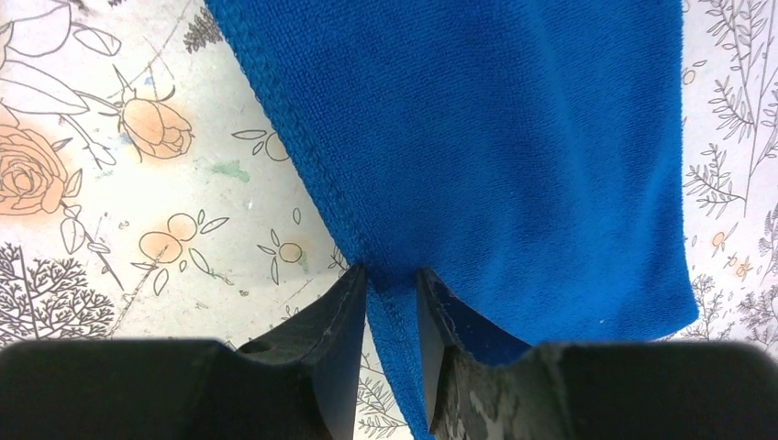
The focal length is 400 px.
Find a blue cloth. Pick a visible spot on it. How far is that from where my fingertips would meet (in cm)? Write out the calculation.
Where the fingertips would meet: pixel (390, 271), depth ≈ 14.9 cm
Blue cloth: pixel (473, 116), depth ≈ 13.5 cm
Forward = object depth − fingertip depth = 13.5 − 14.9 = -1.4 cm
Right of the fingertips ≈ 2.8 cm
Down from the fingertips ≈ -5.4 cm
Distance = √(forward² + right² + down²) = √((-1.4)² + 2.8² + (-5.4)²) = 6.2 cm
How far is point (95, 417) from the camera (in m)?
0.03
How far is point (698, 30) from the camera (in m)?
0.16
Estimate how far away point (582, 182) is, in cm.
15.7
